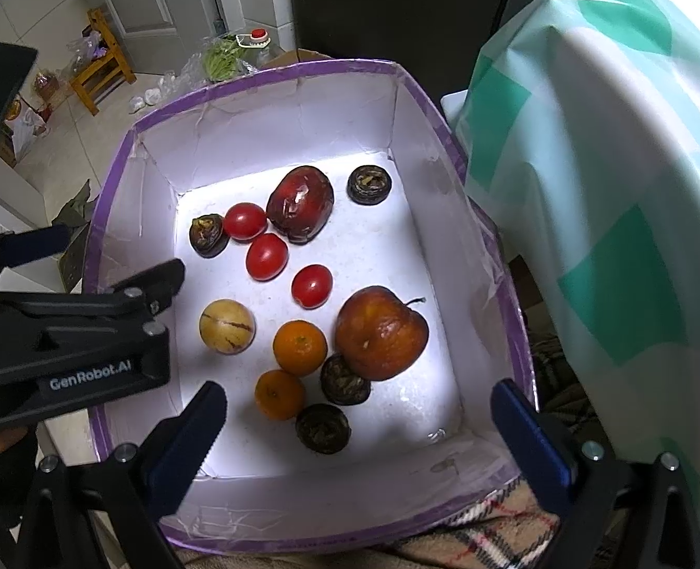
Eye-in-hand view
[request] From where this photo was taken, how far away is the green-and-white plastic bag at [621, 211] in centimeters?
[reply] 8.0 cm.
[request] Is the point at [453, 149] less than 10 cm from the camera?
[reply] No.
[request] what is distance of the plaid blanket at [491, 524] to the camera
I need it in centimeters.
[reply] 13.8 cm.
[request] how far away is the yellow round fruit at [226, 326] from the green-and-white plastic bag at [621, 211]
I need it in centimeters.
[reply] 23.7 cm.
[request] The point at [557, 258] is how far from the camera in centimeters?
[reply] 11.0 cm.
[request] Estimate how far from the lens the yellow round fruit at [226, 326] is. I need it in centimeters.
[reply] 22.0 cm.
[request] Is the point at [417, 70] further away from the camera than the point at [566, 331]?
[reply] Yes.
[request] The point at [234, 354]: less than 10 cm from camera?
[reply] No.
